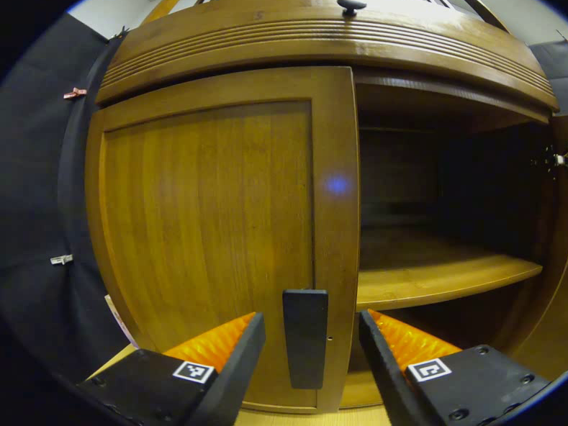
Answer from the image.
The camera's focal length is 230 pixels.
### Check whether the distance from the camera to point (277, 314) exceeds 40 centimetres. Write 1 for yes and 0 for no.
0

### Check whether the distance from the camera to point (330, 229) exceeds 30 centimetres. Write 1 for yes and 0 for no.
0

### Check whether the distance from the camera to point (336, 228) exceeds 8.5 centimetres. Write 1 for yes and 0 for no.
1

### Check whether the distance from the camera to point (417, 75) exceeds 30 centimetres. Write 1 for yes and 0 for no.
0

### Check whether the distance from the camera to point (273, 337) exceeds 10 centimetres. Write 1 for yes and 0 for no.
1

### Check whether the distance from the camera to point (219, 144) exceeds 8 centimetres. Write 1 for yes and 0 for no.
1

